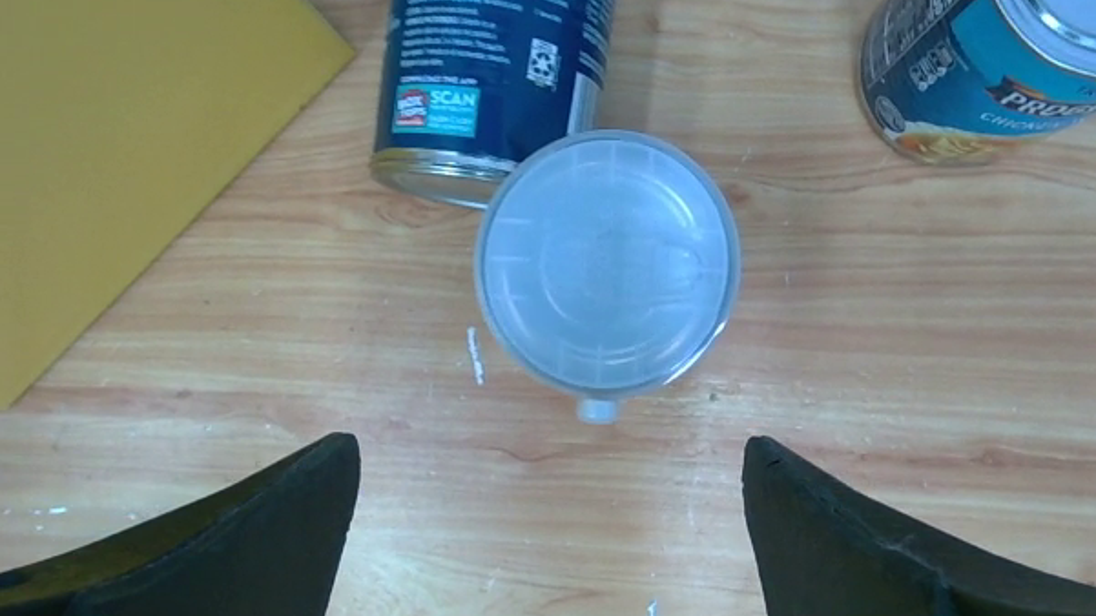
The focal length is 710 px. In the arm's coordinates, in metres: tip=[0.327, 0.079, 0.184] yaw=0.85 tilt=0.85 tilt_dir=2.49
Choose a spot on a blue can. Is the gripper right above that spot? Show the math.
Blue can: pixel (493, 55)
Going straight down, the gripper lands at: (590, 397)
Offset right in the picture: about -0.028 m
Offset up in the picture: about 0.119 m
Picture right, in the arm's axes = (cos(yaw), sin(yaw)) = (cos(0.85), sin(0.85)) = (0.660, 0.751)
Picture up, in the arm's axes = (-sin(yaw), cos(yaw)) = (-0.751, 0.660)
Move = offset right * picture right + offset up * picture up = -0.028 * (0.660, 0.751) + 0.119 * (-0.751, 0.660) = (-0.108, 0.058) m
Goal = tip + move = (0.327, 0.079) + (-0.108, 0.058) = (0.219, 0.137) m
Distance to move = sqrt((-0.108)^2 + 0.058^2) = 0.123 m
Lined up (within 0.02 m)? 0.123 >= 0.02, so no
